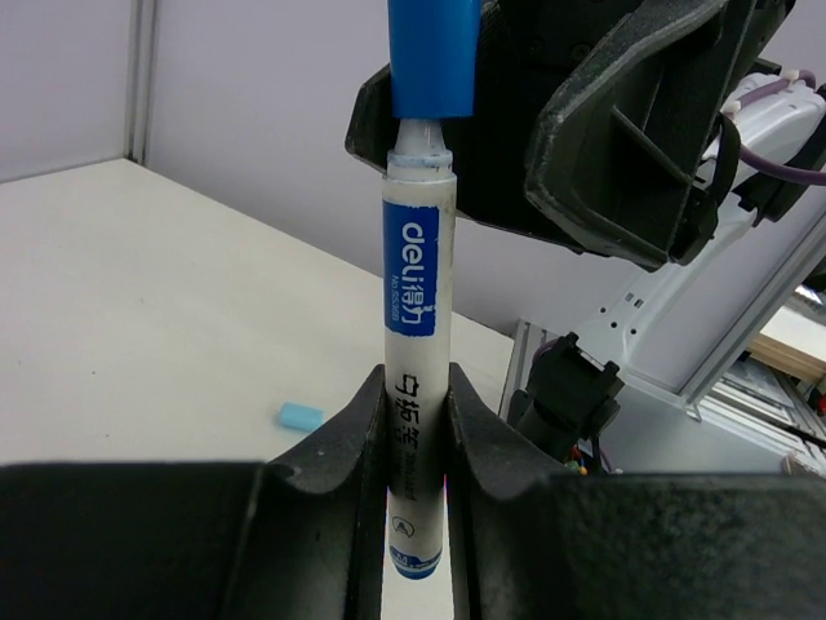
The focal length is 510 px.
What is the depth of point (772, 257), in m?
0.700
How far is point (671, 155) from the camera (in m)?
0.137
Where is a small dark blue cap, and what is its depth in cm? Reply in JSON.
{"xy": [434, 32], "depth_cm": 8.5}
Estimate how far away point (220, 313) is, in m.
0.589
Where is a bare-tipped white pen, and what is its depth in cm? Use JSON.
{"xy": [420, 180], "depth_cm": 9.4}
